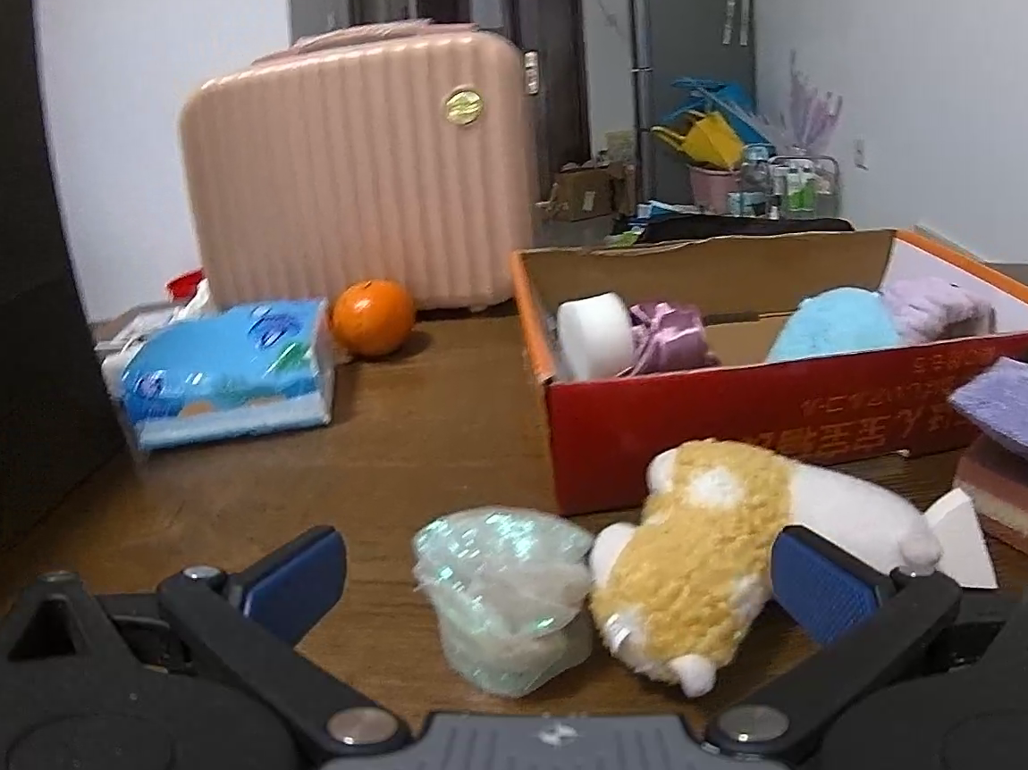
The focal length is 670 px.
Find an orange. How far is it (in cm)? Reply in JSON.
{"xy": [374, 316], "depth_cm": 48.0}
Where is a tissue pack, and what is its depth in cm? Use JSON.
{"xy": [244, 369], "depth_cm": 37.7}
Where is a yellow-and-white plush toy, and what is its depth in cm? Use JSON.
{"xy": [681, 587], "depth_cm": 19.8}
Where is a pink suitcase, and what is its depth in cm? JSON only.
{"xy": [374, 151], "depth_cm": 49.9}
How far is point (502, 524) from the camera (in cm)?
21.7
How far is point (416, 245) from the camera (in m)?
0.53
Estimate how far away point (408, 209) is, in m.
0.52
